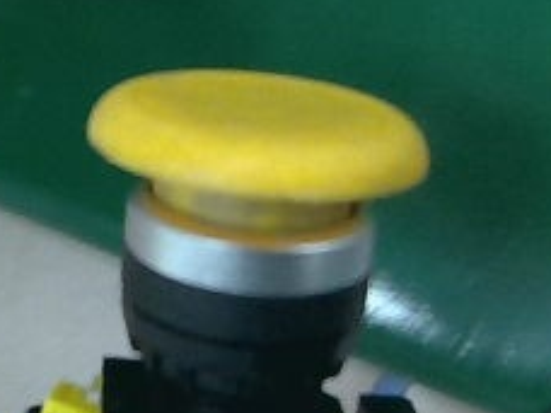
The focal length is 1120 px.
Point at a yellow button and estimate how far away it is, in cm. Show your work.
Position in the image: (221, 141)
Opposite edges: (91, 138), (426, 159)
Span in the image = sqrt((426 - 91)**2 + (159 - 138)**2) = 336 px
Real span ~ 4.5 cm
Depth = focal length * real span / span in the image = 1120 * 4.5 / 336 = 15.0 cm
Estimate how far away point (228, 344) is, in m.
0.14
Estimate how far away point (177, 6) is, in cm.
20.0
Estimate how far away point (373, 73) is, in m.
0.21
